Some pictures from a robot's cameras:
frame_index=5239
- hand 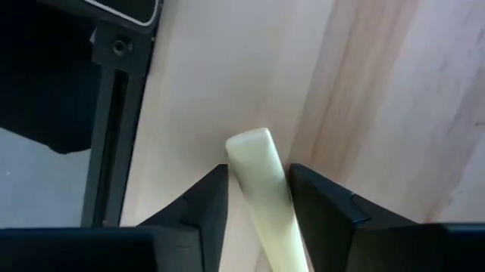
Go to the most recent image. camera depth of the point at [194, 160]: 104 millimeters
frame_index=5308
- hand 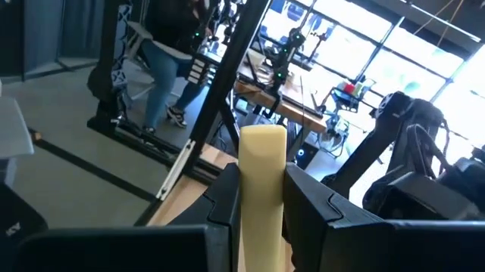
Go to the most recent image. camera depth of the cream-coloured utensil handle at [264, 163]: 97 millimeters
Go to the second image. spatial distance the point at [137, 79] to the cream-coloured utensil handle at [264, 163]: 2941 millimeters
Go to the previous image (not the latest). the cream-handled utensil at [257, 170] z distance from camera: 96 millimeters
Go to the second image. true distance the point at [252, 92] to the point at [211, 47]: 444 millimeters
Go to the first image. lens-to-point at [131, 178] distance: 109 millimeters
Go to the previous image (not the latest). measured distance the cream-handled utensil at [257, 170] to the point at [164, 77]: 52 millimeters
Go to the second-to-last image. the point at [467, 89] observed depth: 88 millimeters
